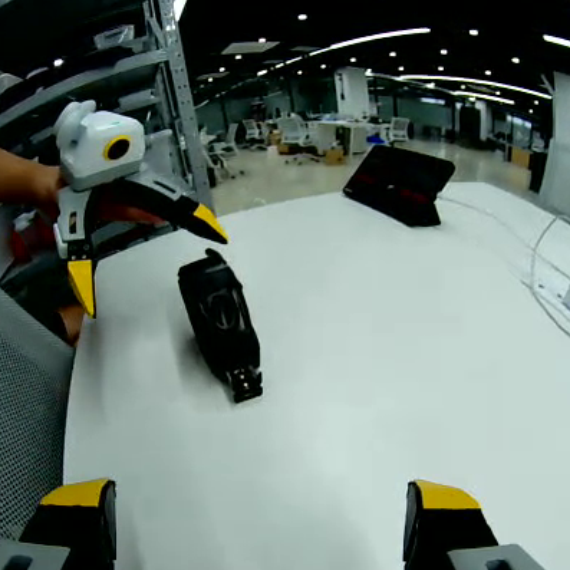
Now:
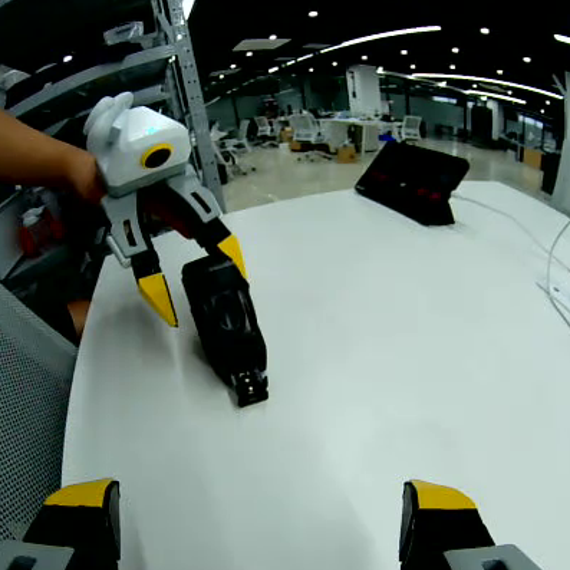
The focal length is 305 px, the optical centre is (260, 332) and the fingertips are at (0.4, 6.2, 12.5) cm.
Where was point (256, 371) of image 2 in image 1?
[250, 368]
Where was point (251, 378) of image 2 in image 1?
[246, 374]
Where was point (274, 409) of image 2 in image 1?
[268, 406]
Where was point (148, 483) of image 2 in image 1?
[144, 482]
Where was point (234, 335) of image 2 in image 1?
[229, 333]
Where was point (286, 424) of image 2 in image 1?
[280, 421]
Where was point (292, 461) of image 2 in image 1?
[286, 456]
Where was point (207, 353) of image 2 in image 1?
[203, 351]
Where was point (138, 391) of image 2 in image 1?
[136, 389]
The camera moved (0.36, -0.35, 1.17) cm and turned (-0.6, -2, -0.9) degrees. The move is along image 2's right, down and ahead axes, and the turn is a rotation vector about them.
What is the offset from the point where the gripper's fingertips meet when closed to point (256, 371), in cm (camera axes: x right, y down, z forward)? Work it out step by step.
In image 1: (250, 368)
Lens distortion: small
With the camera's turn undone = (250, 368) rotated by (0.6, 2, 0.9) degrees = (260, 365)
Shift in y = 365 - 371 = -6 px, too small to triangulate
Estimated depth ≈ 22.4 cm
Right of the camera = (x - centre x) × depth / focal length = (256 - 260) × 22.4 / 305 = -0.3 cm
Down from the camera = (y - centre y) × depth / focal length = (371 - 332) × 22.4 / 305 = 2.9 cm
From the fingertips = (right, down, depth) - fingertips = (-0.3, 2.9, 22.4) - (0.4, 6.2, 12.5) = (-0.7, -3.3, 9.9) cm
If I closed now, would that point be between the fingertips? no
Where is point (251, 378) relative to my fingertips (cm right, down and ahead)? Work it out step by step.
In image 1: (246, 374)
Lens distortion: small
With the camera's turn undone = (246, 374) rotated by (0.6, 2, 0.9) degrees = (256, 371)
Shift in y = 371 - 378 = -7 px, too small to triangulate
Estimated depth ≈ 22.2 cm
Right of the camera = (x - centre x) × depth / focal length = (251 - 260) × 22.2 / 305 = -0.7 cm
Down from the camera = (y - centre y) × depth / focal length = (378 - 332) × 22.2 / 305 = 3.3 cm
From the fingertips = (right, down, depth) - fingertips = (-0.7, 3.3, 22.2) - (0.4, 6.2, 12.5) = (-1.1, -2.9, 9.7) cm
If I closed now, would that point be between the fingertips? no
